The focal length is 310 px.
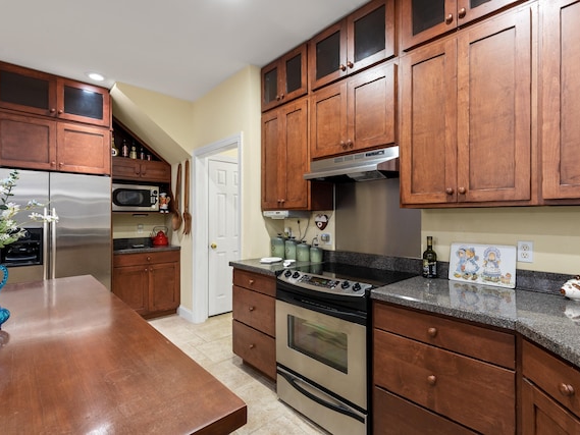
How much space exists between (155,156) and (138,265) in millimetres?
1501

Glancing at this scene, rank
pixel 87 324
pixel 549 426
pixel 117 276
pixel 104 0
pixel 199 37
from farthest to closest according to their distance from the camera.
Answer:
pixel 117 276, pixel 199 37, pixel 104 0, pixel 87 324, pixel 549 426

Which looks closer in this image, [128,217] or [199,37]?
[199,37]

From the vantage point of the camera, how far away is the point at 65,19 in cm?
234

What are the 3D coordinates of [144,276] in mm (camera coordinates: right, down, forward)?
(-1829, 746, 3978)

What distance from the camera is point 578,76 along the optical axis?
1.29 metres

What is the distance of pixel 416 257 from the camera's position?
2.15 m

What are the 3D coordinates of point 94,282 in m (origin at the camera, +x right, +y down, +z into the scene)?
(-1.36, 0.46, 2.21)

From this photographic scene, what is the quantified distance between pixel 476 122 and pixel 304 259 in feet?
5.53

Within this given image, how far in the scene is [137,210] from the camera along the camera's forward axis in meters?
4.08

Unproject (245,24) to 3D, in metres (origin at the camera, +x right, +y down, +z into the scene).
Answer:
(-0.34, -1.47, 2.38)

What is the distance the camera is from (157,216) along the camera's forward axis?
458 centimetres

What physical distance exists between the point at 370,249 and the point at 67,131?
331cm

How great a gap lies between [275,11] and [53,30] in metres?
1.74

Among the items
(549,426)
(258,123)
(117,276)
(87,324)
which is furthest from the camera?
(117,276)

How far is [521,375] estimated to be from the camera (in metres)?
1.20

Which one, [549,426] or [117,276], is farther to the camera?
[117,276]

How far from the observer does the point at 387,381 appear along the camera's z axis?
5.36 feet

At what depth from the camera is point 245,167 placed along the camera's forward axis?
3.04 meters

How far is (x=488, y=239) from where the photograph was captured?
1843mm

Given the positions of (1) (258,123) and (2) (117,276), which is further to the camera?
(2) (117,276)

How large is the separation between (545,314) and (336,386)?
1.16 m

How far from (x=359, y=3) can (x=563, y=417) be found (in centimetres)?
246
